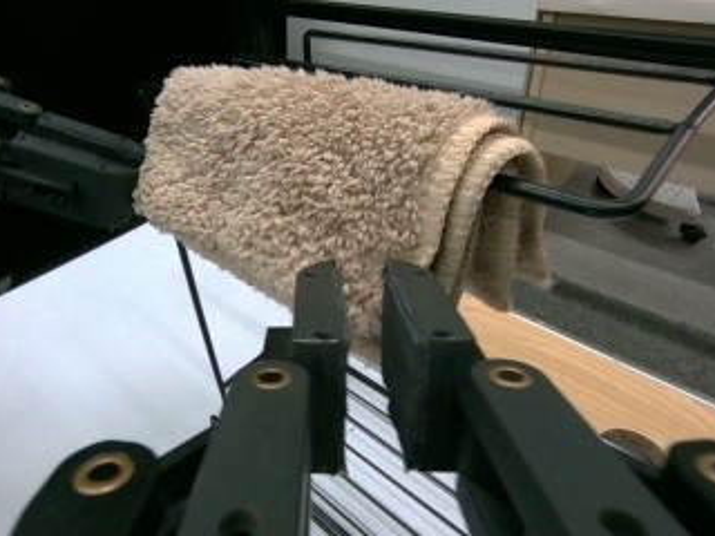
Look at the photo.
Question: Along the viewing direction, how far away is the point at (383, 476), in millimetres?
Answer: ~338mm

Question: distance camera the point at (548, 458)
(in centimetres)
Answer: ~5.6cm

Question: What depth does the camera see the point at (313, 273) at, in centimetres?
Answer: ~10.2cm

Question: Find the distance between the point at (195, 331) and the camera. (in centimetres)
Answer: ~44.9cm

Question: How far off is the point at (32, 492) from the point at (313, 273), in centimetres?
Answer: ~35.1cm

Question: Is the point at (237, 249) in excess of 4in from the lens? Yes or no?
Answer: Yes

